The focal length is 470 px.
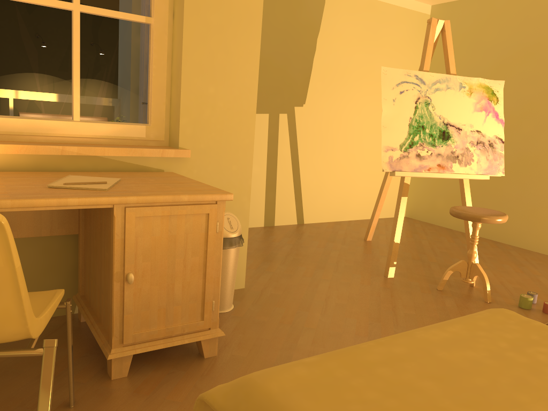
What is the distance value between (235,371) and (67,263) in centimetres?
101

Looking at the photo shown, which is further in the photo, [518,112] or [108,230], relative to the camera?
[518,112]

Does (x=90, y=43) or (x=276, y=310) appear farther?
(x=276, y=310)

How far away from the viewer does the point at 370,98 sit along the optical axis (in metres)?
5.04

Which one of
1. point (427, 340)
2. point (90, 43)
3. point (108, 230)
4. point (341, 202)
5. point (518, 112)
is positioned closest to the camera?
point (427, 340)

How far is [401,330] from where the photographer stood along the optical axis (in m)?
2.47

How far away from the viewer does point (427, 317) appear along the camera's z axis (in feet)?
8.74

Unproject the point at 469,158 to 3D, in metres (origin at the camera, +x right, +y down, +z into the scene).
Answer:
(1.42, -0.35, 3.46)

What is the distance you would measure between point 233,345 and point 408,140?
1.93m

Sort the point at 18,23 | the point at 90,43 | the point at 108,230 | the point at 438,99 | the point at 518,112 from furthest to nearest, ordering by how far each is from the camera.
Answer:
the point at 518,112
the point at 438,99
the point at 90,43
the point at 18,23
the point at 108,230

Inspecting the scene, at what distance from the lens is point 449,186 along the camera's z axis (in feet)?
16.9

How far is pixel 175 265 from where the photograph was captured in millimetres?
1876

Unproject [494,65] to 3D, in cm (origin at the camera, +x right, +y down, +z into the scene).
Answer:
(217, -138, 468)

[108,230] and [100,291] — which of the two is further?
[100,291]

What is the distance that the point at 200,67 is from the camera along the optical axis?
8.17 feet

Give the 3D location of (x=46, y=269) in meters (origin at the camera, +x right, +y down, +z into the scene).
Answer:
(-1.09, 0.31, 2.27)

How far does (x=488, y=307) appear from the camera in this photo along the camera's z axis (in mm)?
2883

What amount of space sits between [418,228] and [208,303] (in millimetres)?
3589

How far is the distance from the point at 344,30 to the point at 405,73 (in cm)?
161

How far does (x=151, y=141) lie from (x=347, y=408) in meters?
1.92

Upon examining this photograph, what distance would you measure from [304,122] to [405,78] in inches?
57.6

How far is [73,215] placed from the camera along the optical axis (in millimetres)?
2215

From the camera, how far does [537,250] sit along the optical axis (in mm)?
4392
